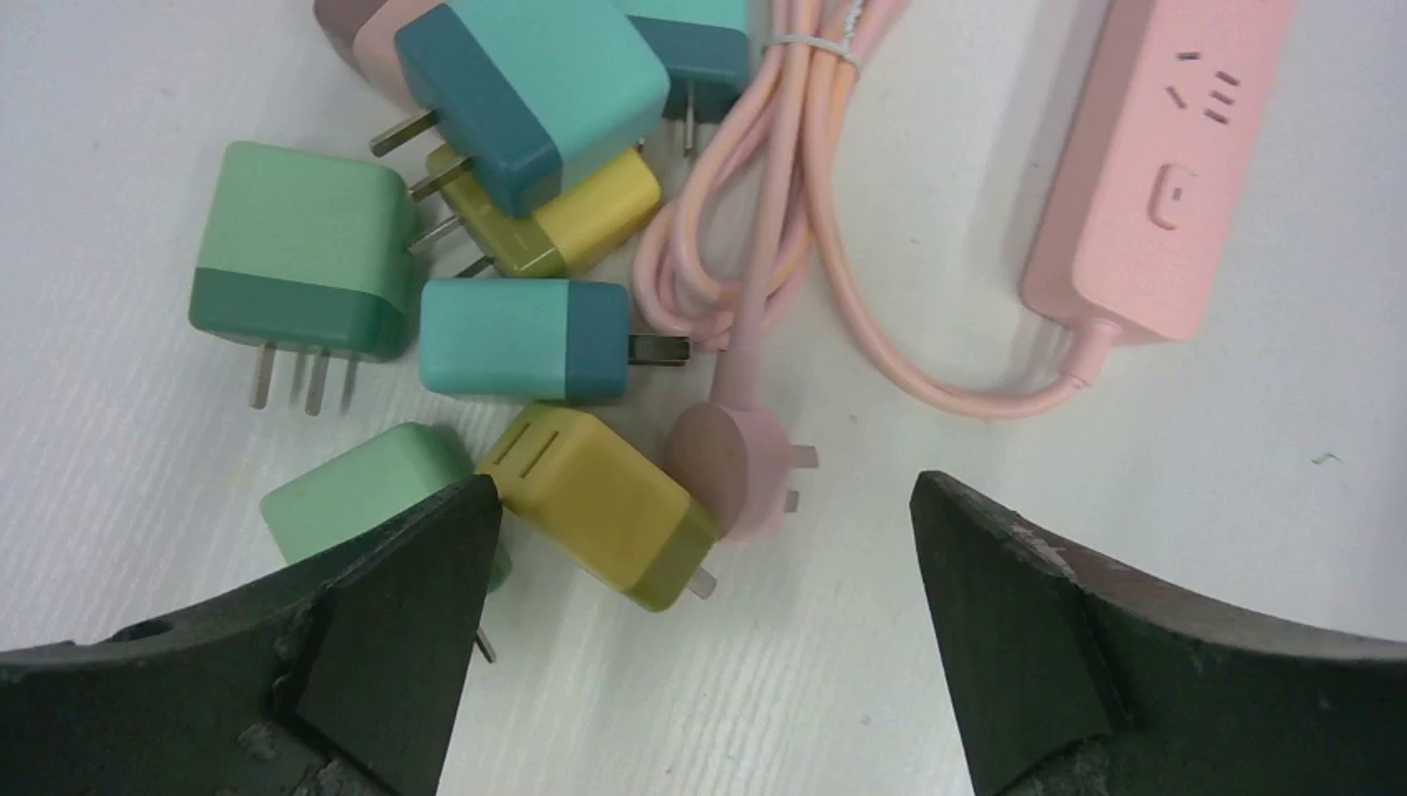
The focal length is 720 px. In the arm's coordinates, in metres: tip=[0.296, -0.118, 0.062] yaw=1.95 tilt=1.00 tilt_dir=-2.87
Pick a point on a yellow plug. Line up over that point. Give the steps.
Yellow plug: at (578, 481)
Where the gripper would land: (695, 489)
Offset right in the picture: about -0.025 m
Offset up in the picture: about 0.001 m
Picture right, in the arm's axes = (cos(yaw), sin(yaw)) = (cos(1.95), sin(1.95)) = (-0.370, 0.929)
Picture up, in the arm's axes = (-sin(yaw), cos(yaw)) = (-0.929, -0.370)
Move = offset right * picture right + offset up * picture up = -0.025 * (-0.370, 0.929) + 0.001 * (-0.929, -0.370) = (0.008, -0.024) m
Target = tip + move = (0.296, -0.118) + (0.008, -0.024) = (0.304, -0.142) m
Length of the move = sqrt(0.008^2 + (-0.024)^2) = 0.025 m
Lined up to begin with (within 0.02 m)? 0.025 >= 0.02, so no
